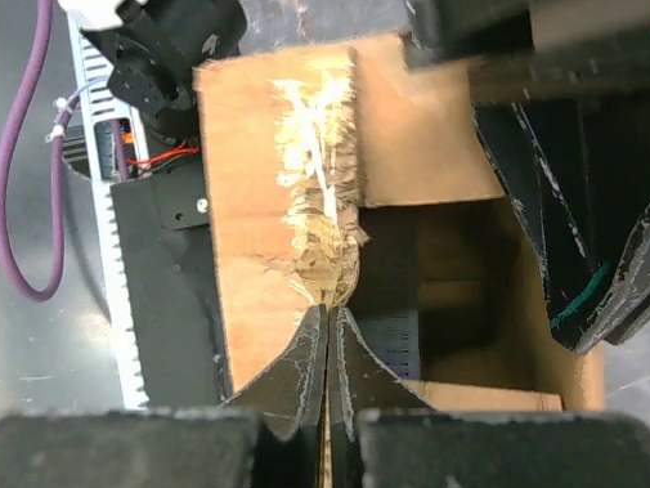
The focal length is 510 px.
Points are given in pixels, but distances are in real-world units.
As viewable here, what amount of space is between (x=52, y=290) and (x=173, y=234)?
0.307ft

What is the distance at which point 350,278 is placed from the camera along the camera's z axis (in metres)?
0.15

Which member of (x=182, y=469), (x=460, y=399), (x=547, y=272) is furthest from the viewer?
(x=460, y=399)

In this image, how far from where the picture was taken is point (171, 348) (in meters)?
0.37

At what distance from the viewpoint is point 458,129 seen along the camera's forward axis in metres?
0.14

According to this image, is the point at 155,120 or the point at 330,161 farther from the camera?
the point at 155,120

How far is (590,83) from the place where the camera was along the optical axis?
0.259ft

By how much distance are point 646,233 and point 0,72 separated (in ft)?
1.62

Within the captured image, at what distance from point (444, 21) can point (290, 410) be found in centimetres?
8.6

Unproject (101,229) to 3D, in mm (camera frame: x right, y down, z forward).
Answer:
(-174, -11, 394)

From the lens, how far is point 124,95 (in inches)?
12.96

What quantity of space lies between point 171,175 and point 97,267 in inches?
3.54

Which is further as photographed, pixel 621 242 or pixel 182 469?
pixel 621 242

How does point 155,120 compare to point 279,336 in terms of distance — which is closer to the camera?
point 279,336

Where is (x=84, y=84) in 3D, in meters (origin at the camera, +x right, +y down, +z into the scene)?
(-0.204, -0.136, 0.429)

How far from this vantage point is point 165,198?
394mm

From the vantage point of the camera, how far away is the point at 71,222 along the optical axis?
1.294 ft

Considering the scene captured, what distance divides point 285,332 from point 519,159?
8.4cm

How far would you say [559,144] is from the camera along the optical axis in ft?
0.38

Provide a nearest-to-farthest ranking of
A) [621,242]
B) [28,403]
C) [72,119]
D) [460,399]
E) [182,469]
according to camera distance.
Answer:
[182,469]
[621,242]
[460,399]
[28,403]
[72,119]

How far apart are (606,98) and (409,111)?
0.194 ft

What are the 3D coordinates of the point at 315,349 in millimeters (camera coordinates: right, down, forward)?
(-2, 22, 107)

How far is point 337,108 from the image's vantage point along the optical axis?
0.485 feet
